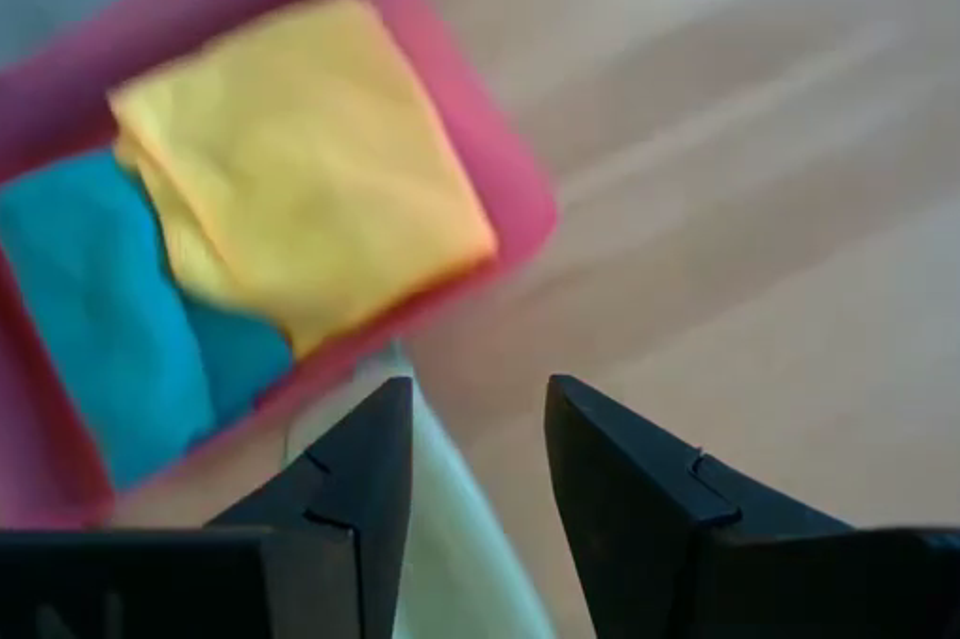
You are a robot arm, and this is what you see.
Give the along-axis distance from the fingertip plane to the pink tray at column 459, row 131. Measure in centimeters.
Answer:
21.8cm
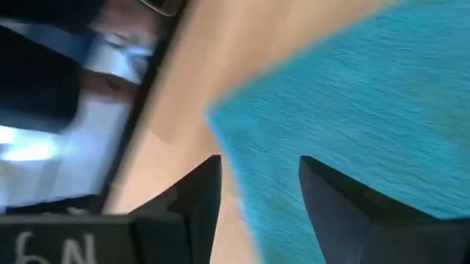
Give the along-axis distance from the fingertip plane to the teal towel at column 352, row 110. Measure in centimeters.
Answer:
4.5cm
